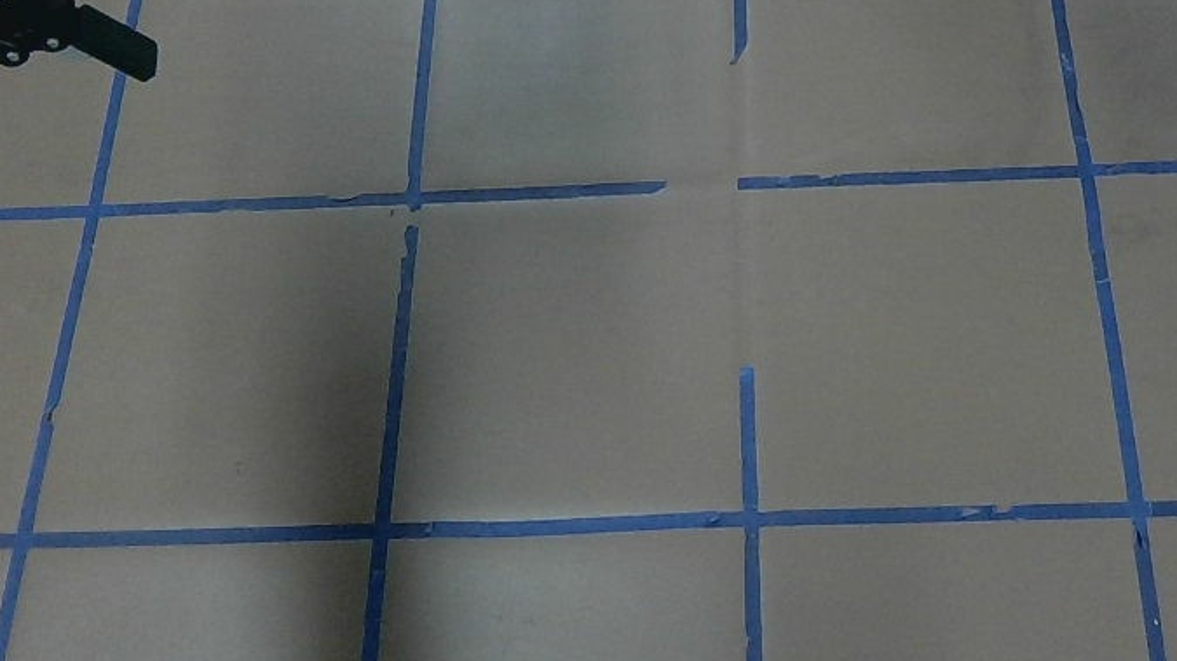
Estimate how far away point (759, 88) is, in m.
0.92
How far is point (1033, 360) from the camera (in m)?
0.82
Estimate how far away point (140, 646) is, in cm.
77.4
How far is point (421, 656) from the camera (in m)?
0.76
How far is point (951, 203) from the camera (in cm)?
86.8
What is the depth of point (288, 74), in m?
0.94
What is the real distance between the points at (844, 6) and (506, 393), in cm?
38.8
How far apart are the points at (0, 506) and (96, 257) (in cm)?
18.1
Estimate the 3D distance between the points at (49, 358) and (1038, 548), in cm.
68.9
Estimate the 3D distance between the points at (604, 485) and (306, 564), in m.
0.20
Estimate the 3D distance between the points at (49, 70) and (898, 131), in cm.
66.1
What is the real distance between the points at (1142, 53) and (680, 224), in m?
0.37
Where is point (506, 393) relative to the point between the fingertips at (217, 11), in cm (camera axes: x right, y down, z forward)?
7.9, 21.5, 28.7
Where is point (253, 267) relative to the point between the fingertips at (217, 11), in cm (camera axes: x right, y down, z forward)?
-11.0, 13.2, 33.2
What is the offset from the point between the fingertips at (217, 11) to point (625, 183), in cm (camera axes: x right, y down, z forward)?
15.5, 7.1, 34.9
